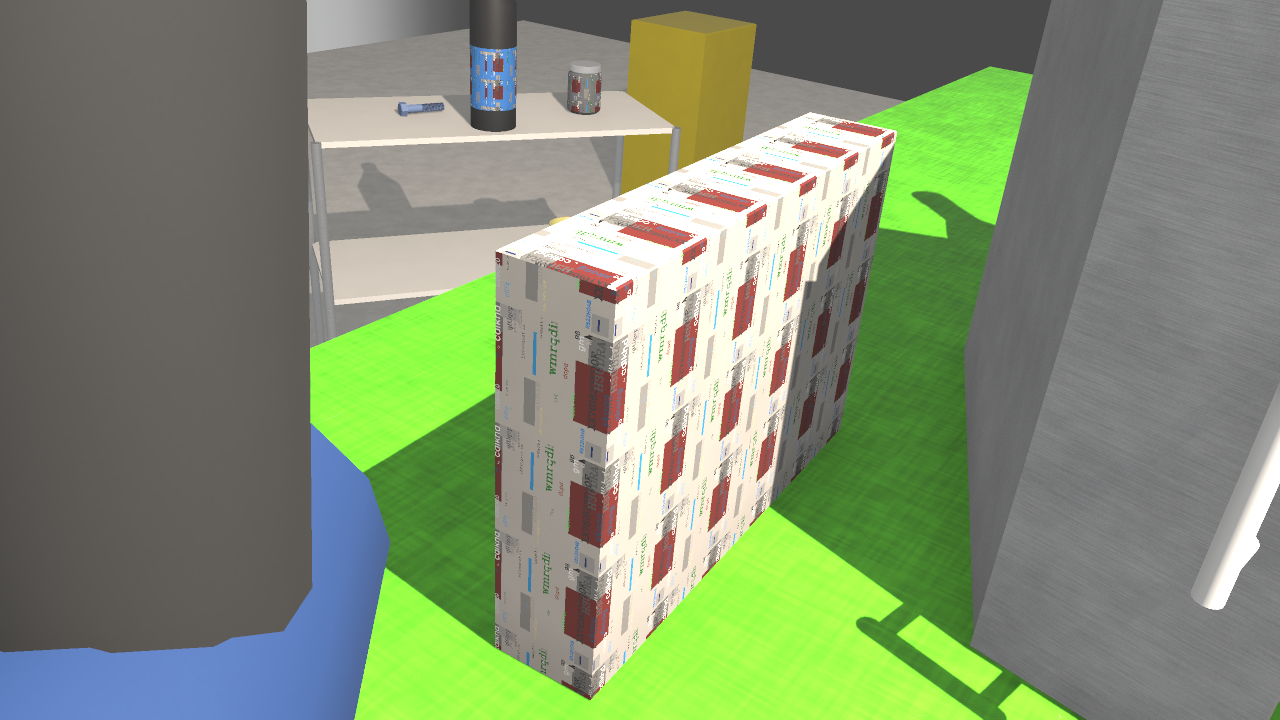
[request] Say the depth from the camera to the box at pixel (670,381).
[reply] 40.0 cm
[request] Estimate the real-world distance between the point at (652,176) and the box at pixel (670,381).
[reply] 303.0 cm
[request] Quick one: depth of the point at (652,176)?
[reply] 336.5 cm
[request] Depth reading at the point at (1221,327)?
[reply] 35.2 cm
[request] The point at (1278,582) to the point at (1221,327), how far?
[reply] 9.6 cm
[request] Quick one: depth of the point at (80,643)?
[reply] 16.5 cm
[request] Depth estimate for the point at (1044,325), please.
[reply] 45.3 cm
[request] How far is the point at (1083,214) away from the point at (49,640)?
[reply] 38.9 cm
